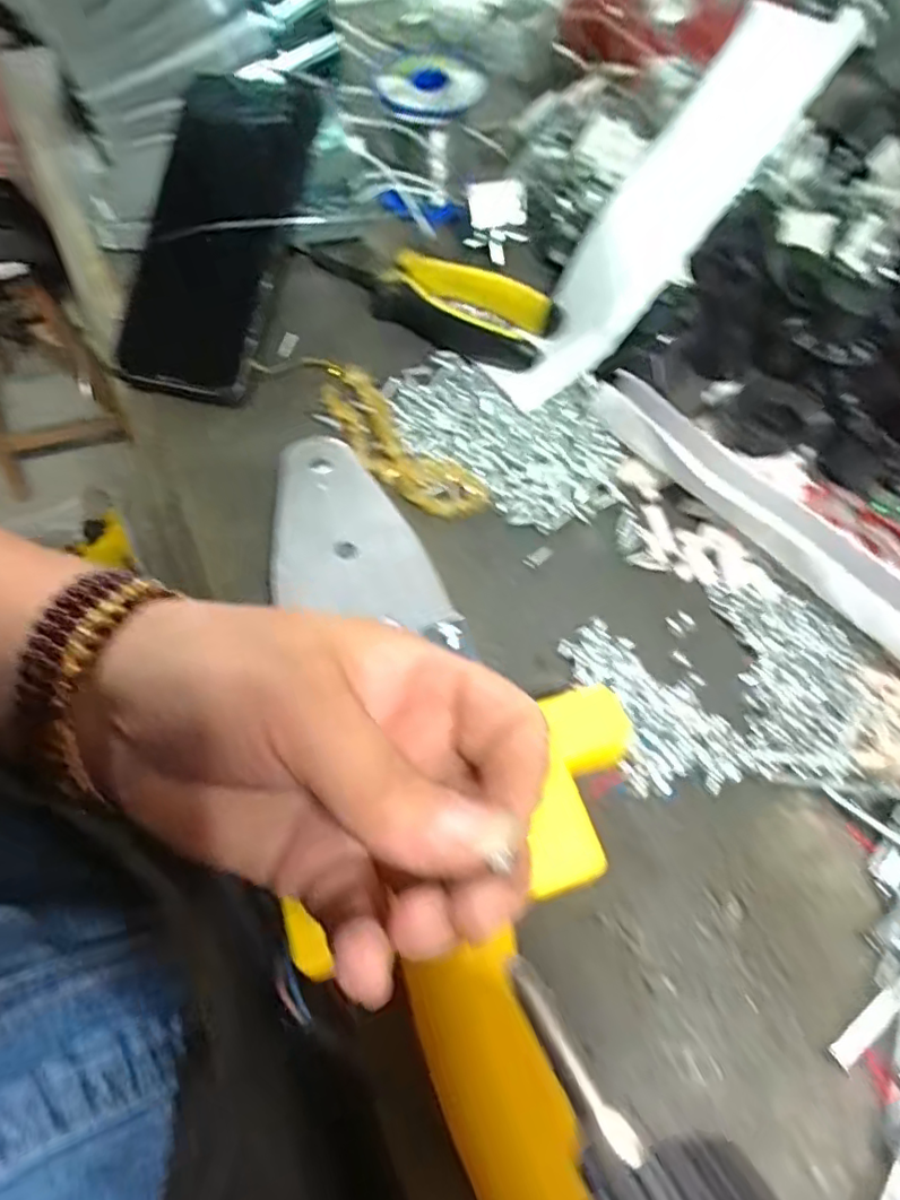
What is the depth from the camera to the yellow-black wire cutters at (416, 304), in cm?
36.2
